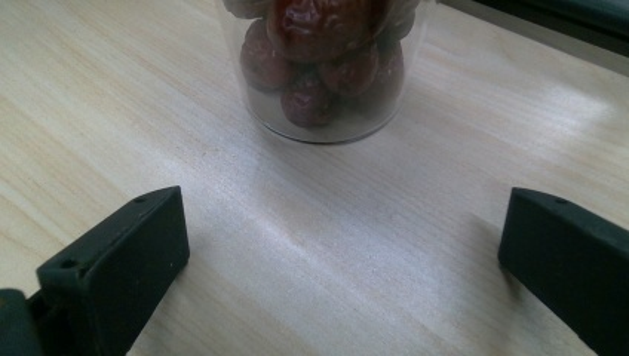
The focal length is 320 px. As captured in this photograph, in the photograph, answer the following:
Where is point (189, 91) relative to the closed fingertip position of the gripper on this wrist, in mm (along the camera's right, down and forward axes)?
(-58, -40, 13)

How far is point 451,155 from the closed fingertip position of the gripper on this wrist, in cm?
4.2

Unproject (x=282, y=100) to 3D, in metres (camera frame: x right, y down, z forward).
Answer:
(-0.010, -0.024, 0.098)

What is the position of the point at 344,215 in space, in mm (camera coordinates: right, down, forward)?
(10, 12, 102)

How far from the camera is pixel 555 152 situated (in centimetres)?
11.3

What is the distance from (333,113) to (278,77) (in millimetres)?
20

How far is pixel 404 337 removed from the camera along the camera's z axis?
86 millimetres

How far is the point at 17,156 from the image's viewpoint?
4.42 inches

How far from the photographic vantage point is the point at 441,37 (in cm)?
13.9

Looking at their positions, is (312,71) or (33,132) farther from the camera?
(33,132)

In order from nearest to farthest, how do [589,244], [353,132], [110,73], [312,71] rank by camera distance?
[589,244] < [312,71] < [353,132] < [110,73]

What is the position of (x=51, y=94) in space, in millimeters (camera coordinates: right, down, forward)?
(-103, -33, 125)

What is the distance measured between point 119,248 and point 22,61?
12.9 cm

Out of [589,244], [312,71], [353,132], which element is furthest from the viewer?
[353,132]

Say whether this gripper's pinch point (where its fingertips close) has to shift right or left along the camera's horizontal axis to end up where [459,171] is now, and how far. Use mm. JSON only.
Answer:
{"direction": "right", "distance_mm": 41}

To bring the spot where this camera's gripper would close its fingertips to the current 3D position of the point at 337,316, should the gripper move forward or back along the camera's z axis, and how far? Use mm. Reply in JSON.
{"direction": "back", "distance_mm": 24}

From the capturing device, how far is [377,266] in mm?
95

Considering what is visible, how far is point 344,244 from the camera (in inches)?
3.86

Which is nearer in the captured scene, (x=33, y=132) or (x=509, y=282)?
(x=509, y=282)

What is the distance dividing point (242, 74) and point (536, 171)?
0.340 ft

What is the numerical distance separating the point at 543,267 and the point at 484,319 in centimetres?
2.6

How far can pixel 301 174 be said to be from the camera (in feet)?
0.36

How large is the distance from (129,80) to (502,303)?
152 millimetres

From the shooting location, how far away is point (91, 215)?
102 millimetres

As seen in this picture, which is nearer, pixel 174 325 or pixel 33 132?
pixel 174 325

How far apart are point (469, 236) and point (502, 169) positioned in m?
0.03

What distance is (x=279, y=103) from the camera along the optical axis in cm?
10.0
